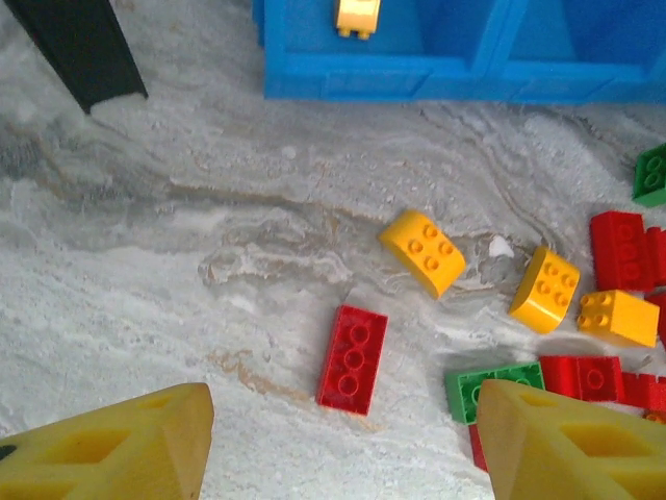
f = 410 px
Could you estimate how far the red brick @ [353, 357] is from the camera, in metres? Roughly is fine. 0.26 m
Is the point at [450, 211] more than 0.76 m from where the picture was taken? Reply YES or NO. NO
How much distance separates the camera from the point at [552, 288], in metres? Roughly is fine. 0.30 m
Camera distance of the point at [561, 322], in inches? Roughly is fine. 13 in
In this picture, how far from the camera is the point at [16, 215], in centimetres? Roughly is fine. 26 cm
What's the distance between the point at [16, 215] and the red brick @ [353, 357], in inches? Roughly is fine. 9 in
